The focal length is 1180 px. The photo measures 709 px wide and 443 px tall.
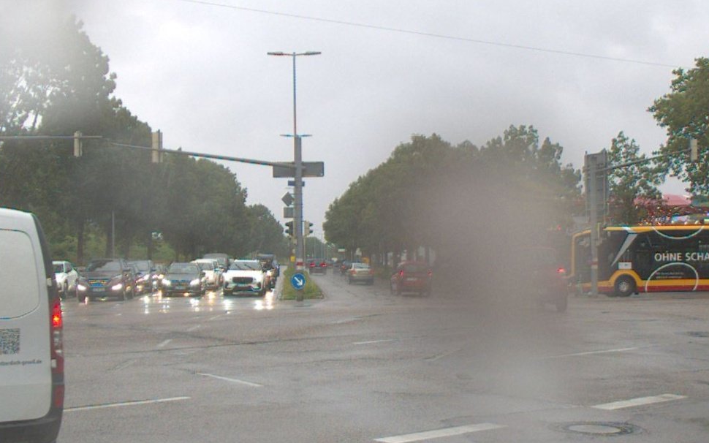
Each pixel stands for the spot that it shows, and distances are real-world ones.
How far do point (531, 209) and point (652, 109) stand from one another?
9.36 metres

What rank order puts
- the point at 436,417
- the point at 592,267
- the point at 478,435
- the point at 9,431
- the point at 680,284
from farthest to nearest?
the point at 680,284, the point at 592,267, the point at 436,417, the point at 478,435, the point at 9,431

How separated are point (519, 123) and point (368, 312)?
178ft

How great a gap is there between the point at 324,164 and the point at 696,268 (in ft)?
64.4

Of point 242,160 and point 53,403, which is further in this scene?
point 242,160

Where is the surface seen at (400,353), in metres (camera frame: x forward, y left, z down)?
(16.60, -0.65, 1.77)

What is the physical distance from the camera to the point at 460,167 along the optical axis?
7029 cm

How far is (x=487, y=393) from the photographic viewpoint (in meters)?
12.7

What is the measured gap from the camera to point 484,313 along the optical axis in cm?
2476

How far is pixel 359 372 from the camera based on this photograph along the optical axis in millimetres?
14489

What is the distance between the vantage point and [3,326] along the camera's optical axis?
22.9 ft

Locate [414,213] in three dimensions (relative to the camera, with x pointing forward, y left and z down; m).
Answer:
(74.04, -3.76, -0.47)

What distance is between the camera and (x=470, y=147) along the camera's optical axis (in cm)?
7168

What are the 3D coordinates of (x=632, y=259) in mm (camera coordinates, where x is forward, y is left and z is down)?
(56235, -13123, 1736)

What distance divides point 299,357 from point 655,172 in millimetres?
53064

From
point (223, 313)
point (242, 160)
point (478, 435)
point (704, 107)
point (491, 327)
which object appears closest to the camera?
point (478, 435)

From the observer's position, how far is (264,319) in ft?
74.0

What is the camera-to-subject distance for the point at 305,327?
2086cm

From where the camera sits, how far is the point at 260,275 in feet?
182

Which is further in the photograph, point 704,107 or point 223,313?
point 704,107

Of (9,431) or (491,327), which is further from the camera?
(491,327)

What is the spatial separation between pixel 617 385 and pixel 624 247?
1731 inches

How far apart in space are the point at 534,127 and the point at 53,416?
71828 millimetres
